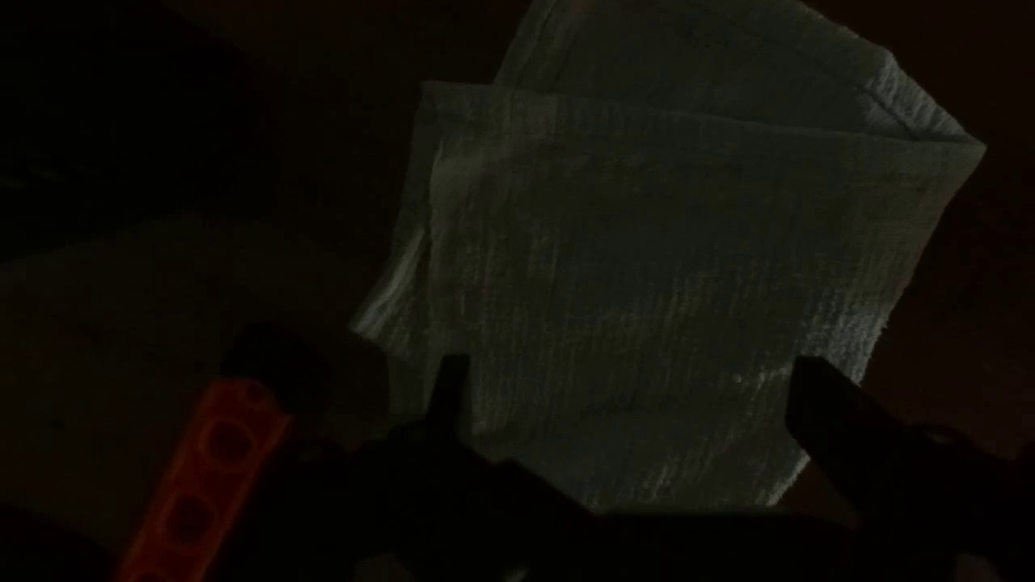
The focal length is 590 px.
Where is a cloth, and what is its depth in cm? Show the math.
Position in the image: (671, 242)
Endpoints: (417, 112), (871, 355)
Apparent size = sqrt((871 - 417)^2 + (355 - 112)^2) = 515 px
True size ≈ 20.4 cm
Depth = focal length * true size / apparent size = 590 * 20.4 / 515 = 23.4 cm
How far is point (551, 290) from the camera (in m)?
0.247
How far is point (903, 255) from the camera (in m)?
0.223
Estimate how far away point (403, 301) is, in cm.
26.4
